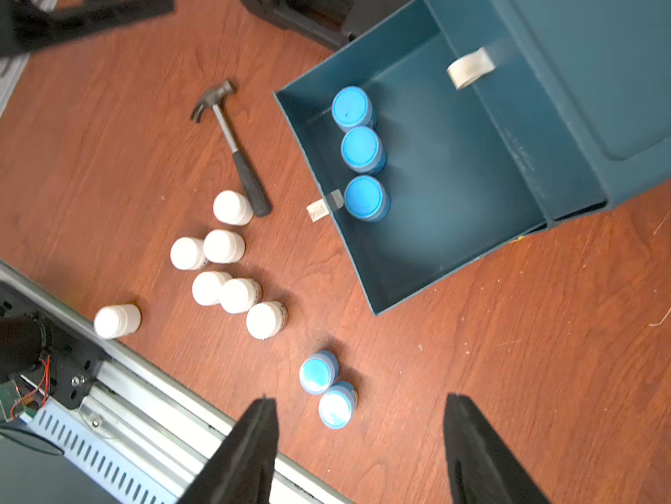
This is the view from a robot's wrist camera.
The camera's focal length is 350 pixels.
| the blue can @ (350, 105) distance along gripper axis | 9 in |
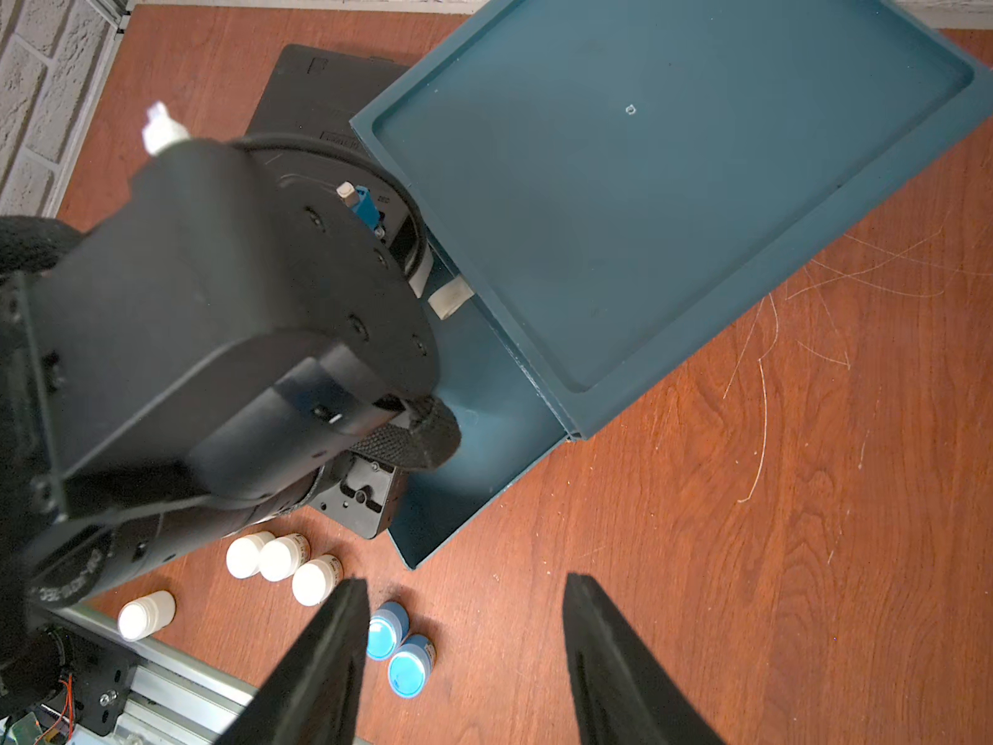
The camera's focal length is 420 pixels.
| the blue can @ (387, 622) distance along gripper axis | 6 in |
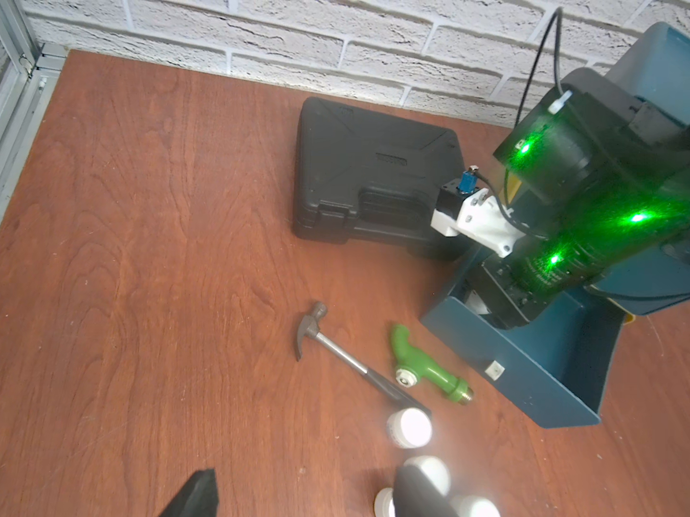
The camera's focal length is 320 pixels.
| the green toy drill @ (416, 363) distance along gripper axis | 9 in |
